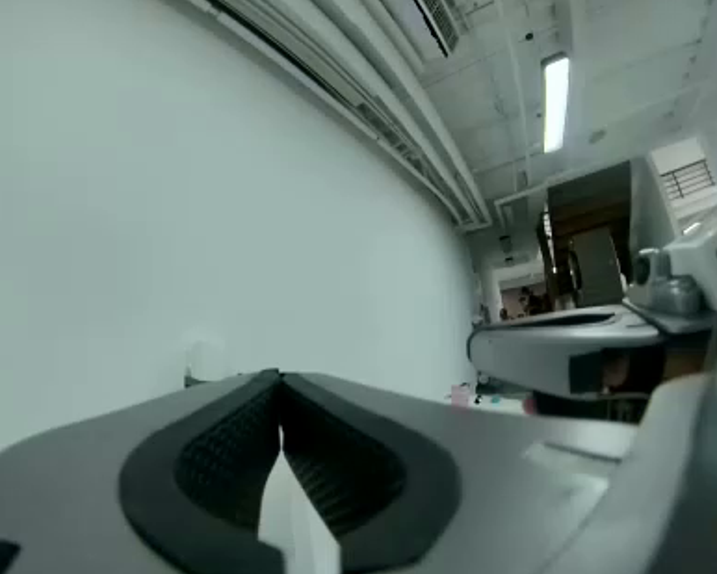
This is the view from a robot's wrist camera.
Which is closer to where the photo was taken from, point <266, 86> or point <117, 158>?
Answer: Point <117, 158>
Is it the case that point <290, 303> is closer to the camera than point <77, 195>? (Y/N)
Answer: N
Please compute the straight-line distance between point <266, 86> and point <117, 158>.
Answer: ~87.1 cm
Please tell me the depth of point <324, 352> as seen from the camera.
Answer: ~117.9 cm
